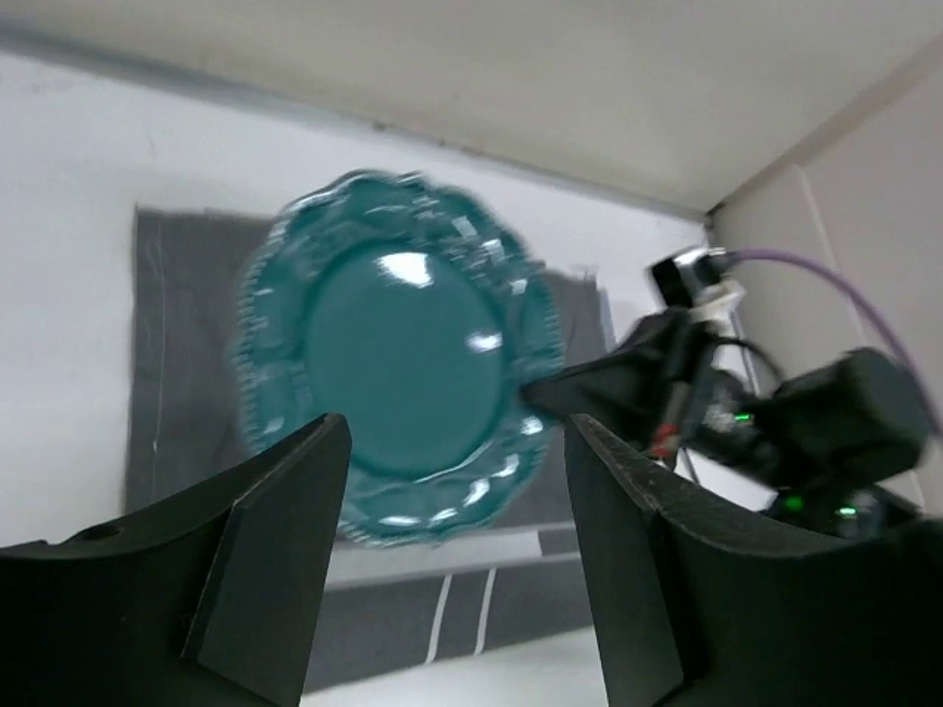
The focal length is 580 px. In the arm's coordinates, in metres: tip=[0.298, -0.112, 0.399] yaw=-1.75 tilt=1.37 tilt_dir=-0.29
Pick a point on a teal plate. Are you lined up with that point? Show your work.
Teal plate: pixel (398, 312)
Where the gripper would land, going straight down: (236, 568)
Error right in the image ≈ 0.035 m
Error up in the image ≈ 0.118 m
Image right, in the arm's axes = (cos(yaw), sin(yaw)) = (cos(-1.75), sin(-1.75)) = (-0.178, -0.984)
Image up, in the arm's axes = (-sin(yaw), cos(yaw)) = (0.984, -0.178)
Move = error right * image right + error up * image up = 0.035 * (-0.178, -0.984) + 0.118 * (0.984, -0.178) = (0.110, -0.055) m
Goal = tip + move = (0.298, -0.112) + (0.110, -0.055) = (0.408, -0.167) m
Length of the move = sqrt(0.110^2 + (-0.055)^2) = 0.123 m
Lined up (within 0.02 m)? 0.123 >= 0.02, so no
